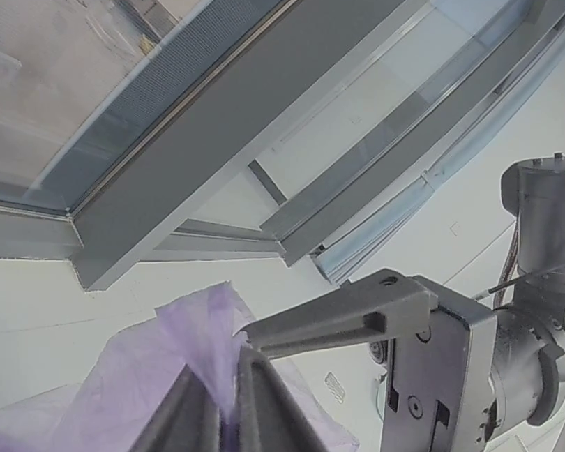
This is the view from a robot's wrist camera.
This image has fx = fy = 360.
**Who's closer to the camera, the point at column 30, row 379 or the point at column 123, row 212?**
point at column 30, row 379

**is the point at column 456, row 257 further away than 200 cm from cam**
yes

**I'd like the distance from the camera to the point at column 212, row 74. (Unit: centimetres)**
60.8

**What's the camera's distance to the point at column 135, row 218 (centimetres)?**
63.2

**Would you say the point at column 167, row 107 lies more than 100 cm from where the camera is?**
no

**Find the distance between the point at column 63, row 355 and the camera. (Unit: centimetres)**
56.6

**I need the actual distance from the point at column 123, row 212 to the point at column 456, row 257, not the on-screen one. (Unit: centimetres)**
264.6

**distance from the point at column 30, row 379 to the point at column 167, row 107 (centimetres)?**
52.6

